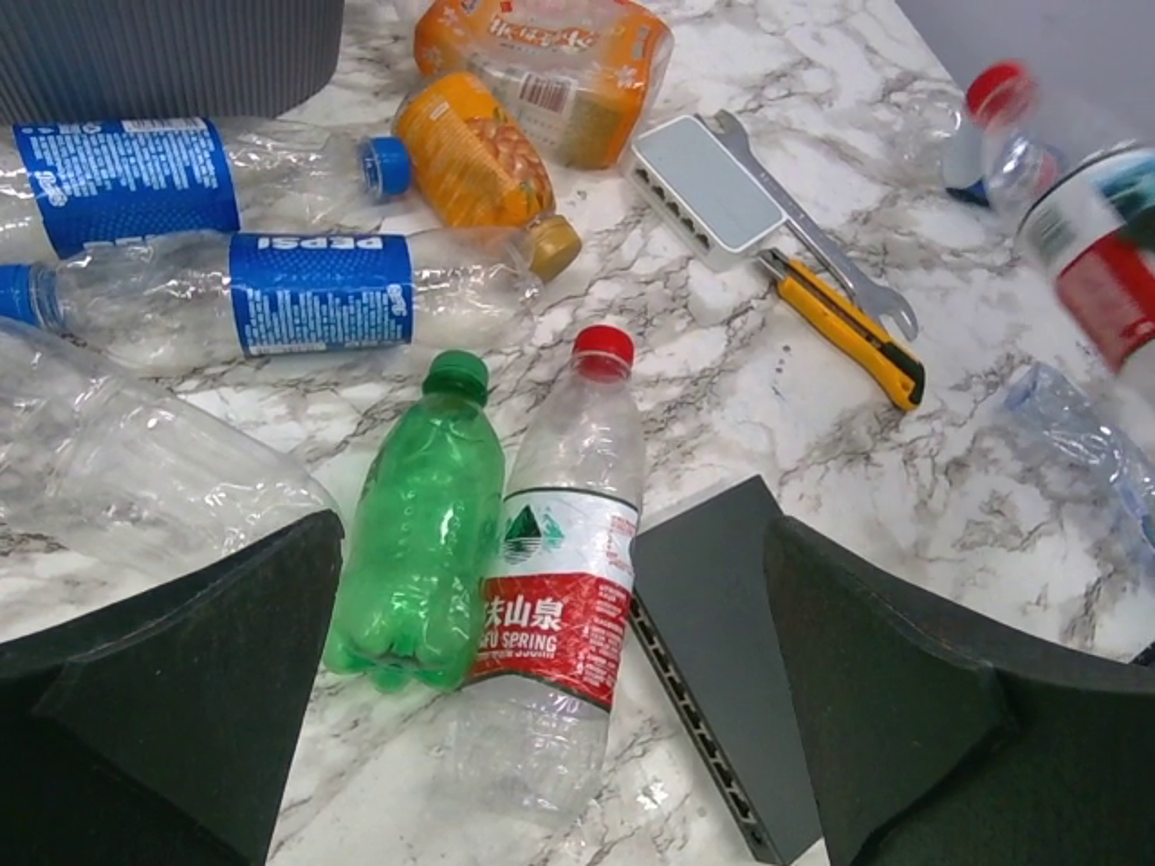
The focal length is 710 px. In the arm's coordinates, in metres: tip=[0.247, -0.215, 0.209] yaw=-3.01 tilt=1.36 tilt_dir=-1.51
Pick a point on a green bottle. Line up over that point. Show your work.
Green bottle: at (406, 614)
Spot straight below the gripper: (448, 646)
Offset right in the picture ≈ -0.017 m
Offset up in the picture ≈ 0.010 m
Picture right, in the arm's axes = (cos(yaw), sin(yaw)) = (cos(-3.01), sin(-3.01)) = (-0.991, -0.131)
Picture up, in the arm's axes = (-sin(yaw), cos(yaw)) = (0.131, -0.991)
Move = offset right × picture right + offset up × picture up = -0.017 × (-0.991, -0.131) + 0.010 × (0.131, -0.991) = (0.018, -0.008) m
Target = tip + move = (0.247, -0.215) + (0.018, -0.008) = (0.265, -0.223) m
Length of the move = √(0.018² + (-0.008)²) = 0.01970 m
Lined up before the move (within 0.02 m)? 0.01970 < 0.02, so yes
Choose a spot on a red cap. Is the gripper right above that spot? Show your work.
Red cap: at (600, 338)
Spot straight below the gripper: (448, 646)
Offset right in the picture ≈ 0.065 m
Offset up in the picture ≈ 0.161 m
Picture right, in the arm's axes = (cos(yaw), sin(yaw)) = (cos(-3.01), sin(-3.01)) = (-0.991, -0.131)
Picture up, in the arm's axes = (-sin(yaw), cos(yaw)) = (0.131, -0.991)
Move = offset right × picture right + offset up × picture up = 0.065 × (-0.991, -0.131) + 0.161 × (0.131, -0.991) = (-0.043, -0.168) m
Target = tip + move = (0.247, -0.215) + (-0.043, -0.168) = (0.204, -0.383) m
Length of the move = √((-0.043)² + (-0.168)²) = 0.173 m
Lined up (within 0.02 m)? 0.173 ≥ 0.02, so no
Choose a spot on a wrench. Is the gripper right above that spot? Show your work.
Wrench: at (876, 298)
Spot straight below the gripper: (448, 646)
Offset right in the picture ≈ 0.287 m
Offset up in the picture ≈ 0.268 m
Picture right, in the arm's axes = (cos(yaw), sin(yaw)) = (cos(-3.01), sin(-3.01)) = (-0.991, -0.131)
Picture up, in the arm's axes = (-sin(yaw), cos(yaw)) = (0.131, -0.991)
Move = offset right × picture right + offset up × picture up = 0.287 × (-0.991, -0.131) + 0.268 × (0.131, -0.991) = (-0.249, -0.303) m
Target = tip + move = (0.247, -0.215) + (-0.249, -0.303) = (-0.002, -0.518) m
Length of the move = √((-0.249)² + (-0.303)²) = 0.392 m
Lined up (within 0.02 m)? 0.392 ≥ 0.02, so no
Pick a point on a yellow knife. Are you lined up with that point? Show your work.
Yellow knife: at (823, 307)
Spot straight below the gripper: (448, 646)
Offset right in the picture ≈ 0.233 m
Offset up in the picture ≈ 0.241 m
Picture right, in the arm's axes = (cos(yaw), sin(yaw)) = (cos(-3.01), sin(-3.01)) = (-0.991, -0.131)
Picture up, in the arm's axes = (-sin(yaw), cos(yaw)) = (0.131, -0.991)
Move = offset right × picture right + offset up × picture up = 0.233 × (-0.991, -0.131) + 0.241 × (0.131, -0.991) = (-0.199, -0.269) m
Target = tip + move = (0.247, -0.215) + (-0.199, -0.269) = (0.048, -0.484) m
Length of the move = √((-0.199)² + (-0.269)²) = 0.335 m
Lined up (within 0.02 m)? 0.335 ≥ 0.02, so no
